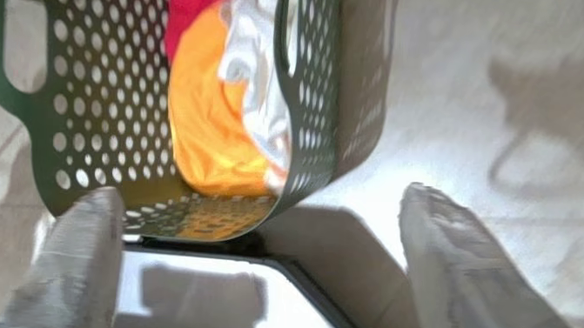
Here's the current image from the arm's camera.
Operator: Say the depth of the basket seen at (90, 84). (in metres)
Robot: I'd say 0.621 metres.
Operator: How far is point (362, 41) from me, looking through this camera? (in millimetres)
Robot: Its depth is about 769 millimetres.
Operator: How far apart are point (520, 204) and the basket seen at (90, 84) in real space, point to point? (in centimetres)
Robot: My estimate is 52.4 centimetres.
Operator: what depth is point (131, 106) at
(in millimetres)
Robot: 694 millimetres or so.
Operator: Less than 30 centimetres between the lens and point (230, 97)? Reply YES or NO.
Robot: NO.
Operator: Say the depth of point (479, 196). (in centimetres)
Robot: I'd estimate 72.6 centimetres.
